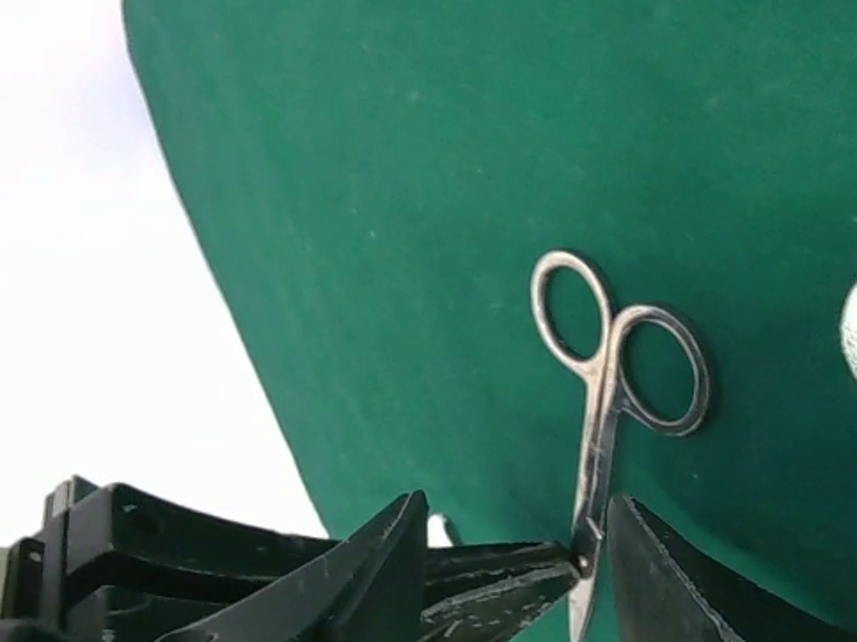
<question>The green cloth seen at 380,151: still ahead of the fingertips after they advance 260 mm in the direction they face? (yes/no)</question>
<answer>no</answer>
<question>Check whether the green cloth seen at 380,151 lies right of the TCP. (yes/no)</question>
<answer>no</answer>
